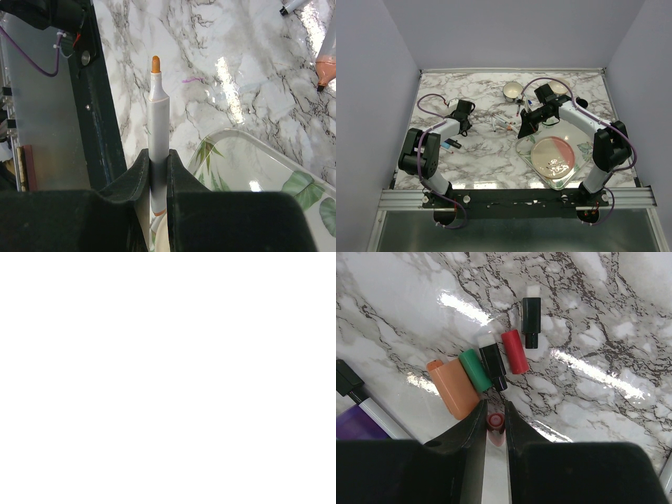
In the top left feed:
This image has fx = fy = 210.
**State how much farther from the camera the spot at pixel 328,212 is than the white pen barrel near 157,115. Use cm. Roughly is fine. Tell me briefly.**
8 centimeters, approximately.

**camera to the spot at pixel 21,7 distance pls
Use cm. Roughly is fine. Tell me briefly.**
33 centimeters from the camera.

**Not the pixel distance, the real one: how far is the spot at pixel 21,7 from the spot at pixel 31,70, in cm? Roughly is fine. Tell me briefly.**
About 32 centimeters.

